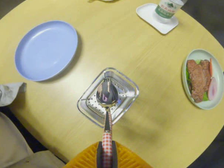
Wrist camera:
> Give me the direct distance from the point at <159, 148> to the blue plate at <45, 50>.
Roughly 48.2 centimeters.
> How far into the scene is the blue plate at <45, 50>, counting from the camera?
About 31.3 centimeters.
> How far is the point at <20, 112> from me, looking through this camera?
Around 29.9 centimeters.
